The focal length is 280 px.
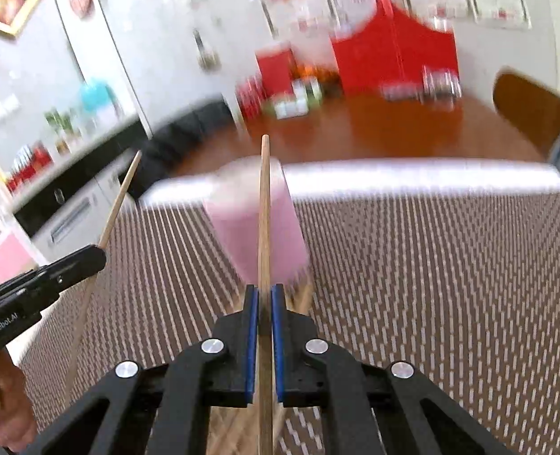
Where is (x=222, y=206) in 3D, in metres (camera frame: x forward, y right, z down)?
(0.230, -0.048, -0.018)

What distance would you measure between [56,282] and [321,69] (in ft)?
3.303

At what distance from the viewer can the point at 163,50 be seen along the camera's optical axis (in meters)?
1.045

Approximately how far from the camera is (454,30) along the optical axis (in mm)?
670

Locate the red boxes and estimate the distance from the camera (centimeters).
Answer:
[273, 67], 87.5 centimeters

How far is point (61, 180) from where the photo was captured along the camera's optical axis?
91.5cm

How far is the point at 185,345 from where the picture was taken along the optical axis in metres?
0.253

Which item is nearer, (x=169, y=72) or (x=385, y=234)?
(x=385, y=234)

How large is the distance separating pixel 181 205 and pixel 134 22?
1.211 m

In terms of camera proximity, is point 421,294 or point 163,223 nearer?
point 421,294

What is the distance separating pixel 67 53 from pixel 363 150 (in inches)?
69.79

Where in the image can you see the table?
(396, 126)

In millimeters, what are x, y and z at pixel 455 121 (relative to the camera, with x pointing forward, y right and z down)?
(500, 400, -236)

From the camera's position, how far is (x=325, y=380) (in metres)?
0.069

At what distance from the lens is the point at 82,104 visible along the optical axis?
110.9 cm

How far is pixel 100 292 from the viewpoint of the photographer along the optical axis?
1.145ft

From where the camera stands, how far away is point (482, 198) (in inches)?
11.50

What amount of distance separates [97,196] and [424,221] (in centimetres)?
131.0
